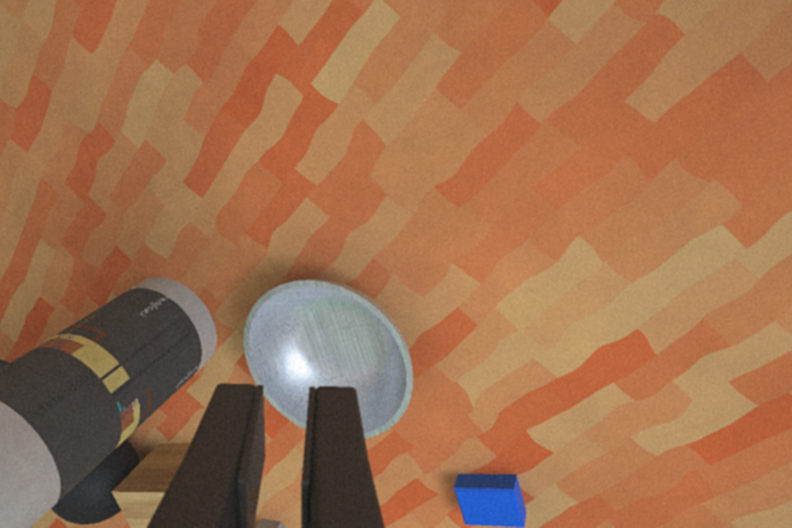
[request] How far does the TCP still need to travel forward to reach the level of the bowl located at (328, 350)? No need to be exact.
[reply] That'd be 0.15 meters.
[request] Robot: what's my move to the block located at (490, 500) in my own frame, on all axes? No need to be exact.
[reply] It needs 0.09 meters to the right, 0.14 meters down and 0.10 meters forward.
[request] what move, relative to the hand itself, reaches the ball
No need to be exact.
[reply] Should be 0.14 meters to the left, 0.19 meters down and 0.16 meters forward.
[request] my fingertips and the bottle, less than 0.08 meters apart? Reply YES or NO.
[reply] NO
[request] Work out how far the gripper fingertips are from the spot at (12, 152). No need to be exact.
[reply] Looks like 0.29 meters.
